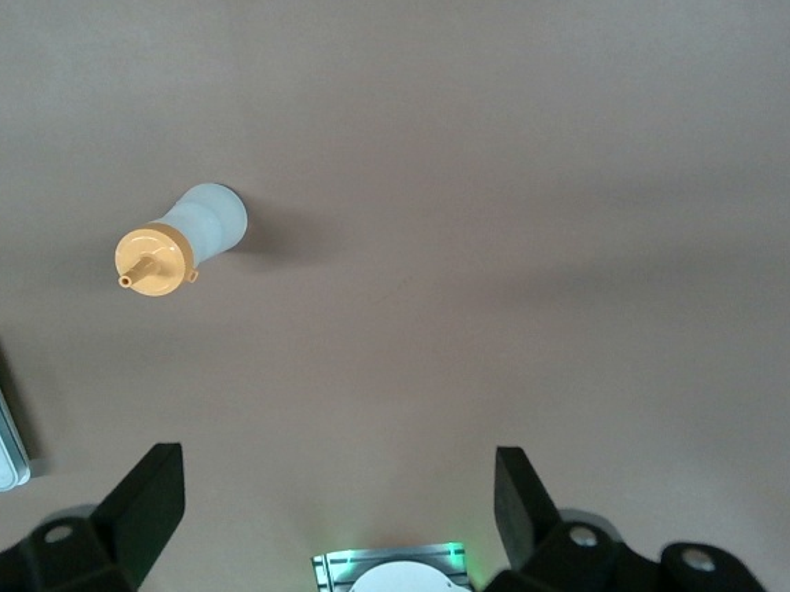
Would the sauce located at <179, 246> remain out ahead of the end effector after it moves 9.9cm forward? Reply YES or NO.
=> YES
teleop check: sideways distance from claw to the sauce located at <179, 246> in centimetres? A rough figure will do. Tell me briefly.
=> Approximately 13cm left.
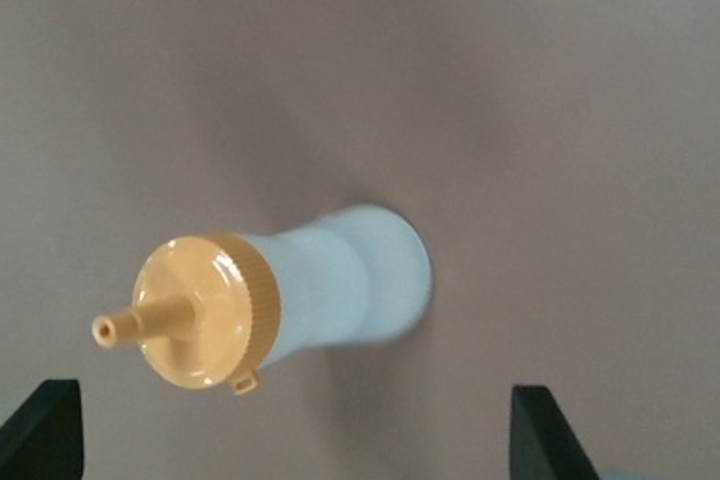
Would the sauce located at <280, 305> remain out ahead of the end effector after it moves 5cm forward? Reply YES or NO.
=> YES
